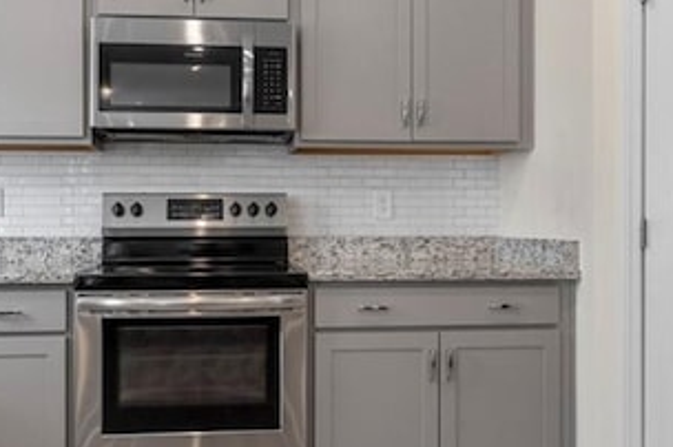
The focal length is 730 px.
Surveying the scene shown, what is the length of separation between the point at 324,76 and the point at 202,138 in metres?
0.57

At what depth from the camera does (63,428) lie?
2.53m

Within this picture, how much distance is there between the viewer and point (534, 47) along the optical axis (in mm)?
3103

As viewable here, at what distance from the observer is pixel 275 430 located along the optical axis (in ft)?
8.68

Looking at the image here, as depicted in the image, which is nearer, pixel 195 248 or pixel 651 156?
pixel 651 156

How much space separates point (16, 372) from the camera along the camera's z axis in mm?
2503

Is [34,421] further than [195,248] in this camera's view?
No

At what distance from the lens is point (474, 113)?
3090 millimetres

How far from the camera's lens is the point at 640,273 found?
2602 mm

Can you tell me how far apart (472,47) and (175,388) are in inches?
71.5

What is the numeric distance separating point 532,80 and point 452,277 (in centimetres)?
96

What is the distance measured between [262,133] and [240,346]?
857 millimetres

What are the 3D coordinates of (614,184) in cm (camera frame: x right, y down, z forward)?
(96, -14, 264)

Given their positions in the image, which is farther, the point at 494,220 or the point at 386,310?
the point at 494,220

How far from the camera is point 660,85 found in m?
2.53

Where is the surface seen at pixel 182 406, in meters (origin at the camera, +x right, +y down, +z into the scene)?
(-0.56, 0.65, 2.59)

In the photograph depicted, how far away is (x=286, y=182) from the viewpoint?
3.26m

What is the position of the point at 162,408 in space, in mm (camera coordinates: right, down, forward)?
(-625, 655, 2579)

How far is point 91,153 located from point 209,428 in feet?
4.24

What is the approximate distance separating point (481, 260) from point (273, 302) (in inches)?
42.9

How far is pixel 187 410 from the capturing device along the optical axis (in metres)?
2.59
